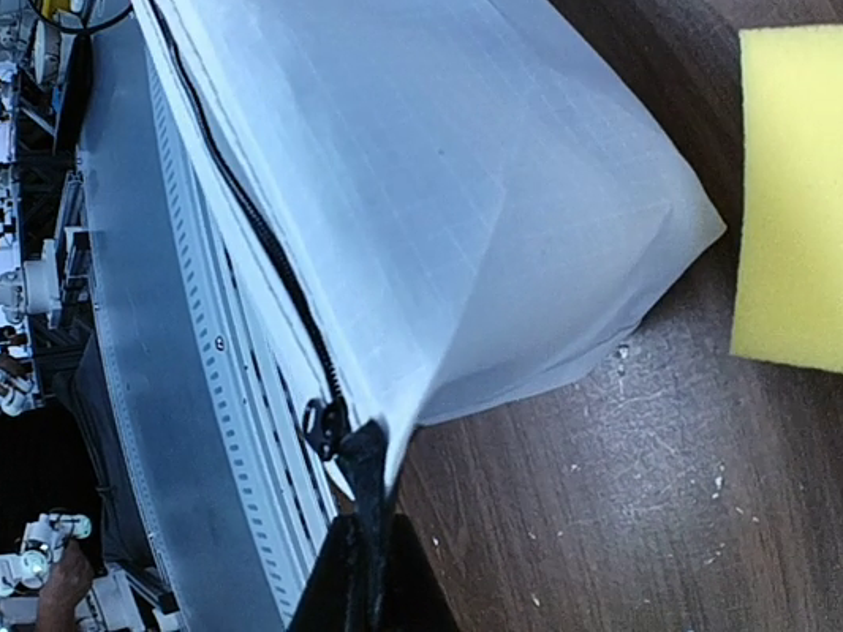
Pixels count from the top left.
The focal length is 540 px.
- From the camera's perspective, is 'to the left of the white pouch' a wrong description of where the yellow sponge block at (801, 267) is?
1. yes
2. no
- 1
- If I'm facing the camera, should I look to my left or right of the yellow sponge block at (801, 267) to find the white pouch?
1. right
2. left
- 1
